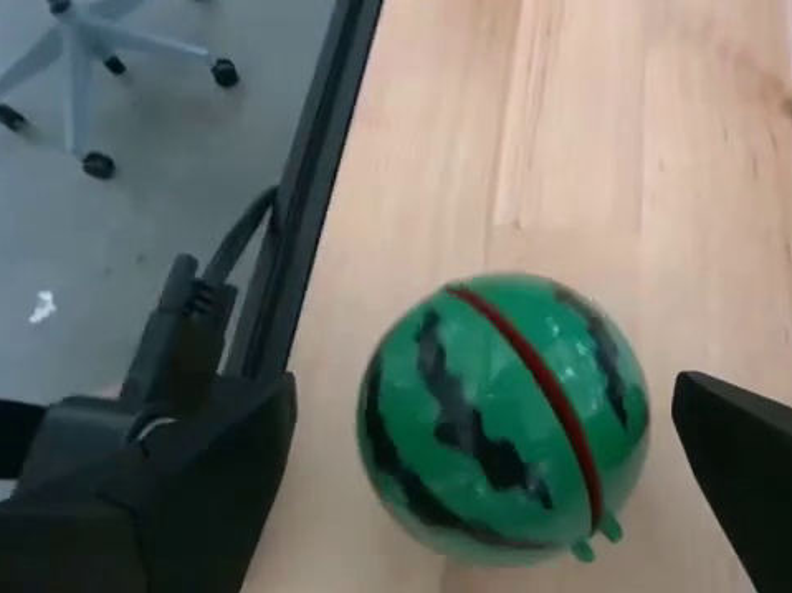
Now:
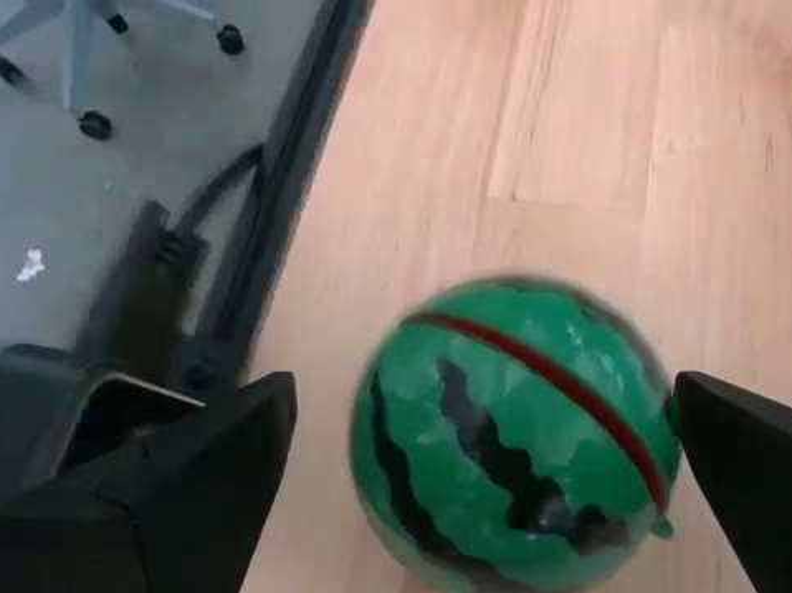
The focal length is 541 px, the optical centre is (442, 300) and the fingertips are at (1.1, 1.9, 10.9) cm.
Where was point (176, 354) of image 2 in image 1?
[208, 391]
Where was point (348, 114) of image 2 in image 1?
[355, 153]
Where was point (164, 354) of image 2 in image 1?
[202, 395]
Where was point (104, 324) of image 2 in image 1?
[148, 373]
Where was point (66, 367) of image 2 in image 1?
[118, 414]
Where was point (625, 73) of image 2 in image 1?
[614, 100]
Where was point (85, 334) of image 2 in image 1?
[129, 383]
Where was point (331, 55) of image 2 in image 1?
[334, 98]
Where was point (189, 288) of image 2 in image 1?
[223, 334]
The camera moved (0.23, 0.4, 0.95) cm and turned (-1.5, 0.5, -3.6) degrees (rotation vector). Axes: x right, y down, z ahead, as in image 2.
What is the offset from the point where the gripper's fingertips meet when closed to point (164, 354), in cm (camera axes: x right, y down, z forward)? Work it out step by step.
In image 1: (202, 395)
Lens distortion: small
With the camera's turn undone = (202, 395) rotated by (1.5, -0.5, 3.6) degrees = (192, 365)
Disparity in x = 192 - 164 = 28 px
Pixels from centre = 192 - 442 = -250 px
Depth = (focal length * move right - pixels from centre * move ahead) / disparity = (541 * 0.23 - (-250) * 0.95) / 28 = (124.43 - (-237.5)) / 28 = 361.93 / 28 = 12.9 cm
Right of the camera = (x - centre x) * depth / focal length = (164 - 442) * 12.9 / 541 = -6.6 cm
Down from the camera = (y - centre y) * depth / focal length = (354 - 300) * 12.9 / 541 = 1.3 cm
Offset = (right, down, depth) - fingertips = (-6.6, 1.3, 12.9) - (1.1, 1.9, 10.9) = (-7.7, -0.6, 2.0) cm
Between the fingers? no
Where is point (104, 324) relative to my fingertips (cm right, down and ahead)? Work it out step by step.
In image 1: (148, 373)
Lens distortion: small
With the camera's turn undone = (148, 373) rotated by (1.5, -0.5, 3.6) degrees = (139, 340)
Disparity in x = 139 - 104 = 35 px
Pixels from centre = 139 - 442 = -303 px
Depth = (focal length * move right - pixels from centre * move ahead) / disparity = (541 * 0.23 - (-303) * 0.95) / 35 = (124.43 - (-287.85)) / 35 = 412.28 / 35 = 11.8 cm
Right of the camera = (x - centre x) * depth / focal length = (104 - 442) * 11.8 / 541 = -7.4 cm
Down from the camera = (y - centre y) * depth / focal length = (324 - 300) * 11.8 / 541 = 0.5 cm
Offset = (right, down, depth) - fingertips = (-7.4, 0.5, 11.8) - (1.1, 1.9, 10.9) = (-8.5, -1.4, 0.9) cm
Between the fingers? no
